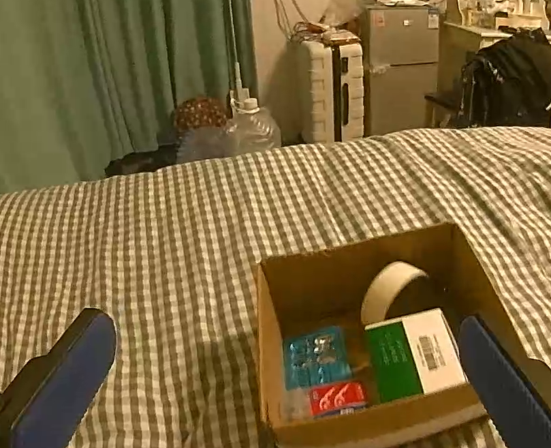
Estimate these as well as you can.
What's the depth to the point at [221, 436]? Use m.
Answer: Looks like 0.379 meters.
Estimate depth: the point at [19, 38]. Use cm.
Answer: The depth is 122.7 centimeters.
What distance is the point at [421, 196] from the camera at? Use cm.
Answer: Roughly 61.8 centimeters from the viewpoint.
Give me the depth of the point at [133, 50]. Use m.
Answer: 2.111 meters.
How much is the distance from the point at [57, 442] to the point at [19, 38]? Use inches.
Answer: Best guess: 64.2 inches.
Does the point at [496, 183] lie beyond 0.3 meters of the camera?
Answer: yes
